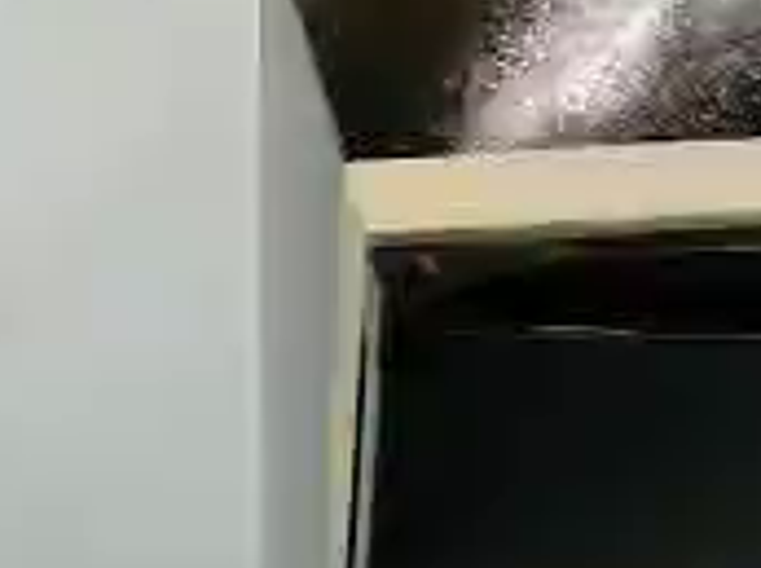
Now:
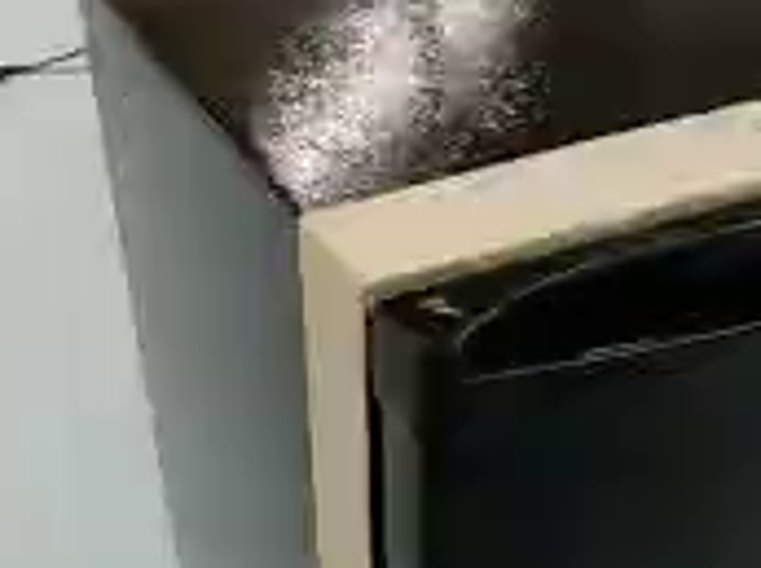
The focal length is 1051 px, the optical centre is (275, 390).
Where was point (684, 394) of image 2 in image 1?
[639, 384]
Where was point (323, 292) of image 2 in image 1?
[347, 232]
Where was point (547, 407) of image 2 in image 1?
[506, 367]
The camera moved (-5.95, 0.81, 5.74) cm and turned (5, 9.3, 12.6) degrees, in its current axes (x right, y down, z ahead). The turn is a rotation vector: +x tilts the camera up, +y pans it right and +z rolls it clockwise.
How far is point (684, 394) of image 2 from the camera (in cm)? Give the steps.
Match in image 1: (639, 384)
Lens distortion: small
Without the rotation = (639, 384) rotated by (-5, -9.3, -12.6) degrees = (458, 416)
Disparity in x = 458 - 684 = -226 px
Pixels from centre = 458 - 275 = 183 px
Depth = (focal length · move right - pixels from centre · move ahead) / disparity = (1051 · (-5.95) - 183 · 5.74) / (-226) = (-6253.45 - 1050.42) / (-226) = -7303.87 / (-226) = 32.3 cm
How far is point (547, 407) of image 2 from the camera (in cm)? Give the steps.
Match in image 1: (506, 367)
Lens distortion: small
Without the rotation = (506, 367) rotated by (-5, -9.3, -12.6) degrees = (333, 427)
Disparity in x = 333 - 547 = -214 px
Pixels from centre = 333 - 275 = 58 px
Depth = (focal length · move right - pixels from centre · move ahead) / disparity = (1051 · (-5.95) - 58 · 5.74) / (-214) = (-6253.45 - 332.92) / (-214) = -6586.37 / (-214) = 30.8 cm
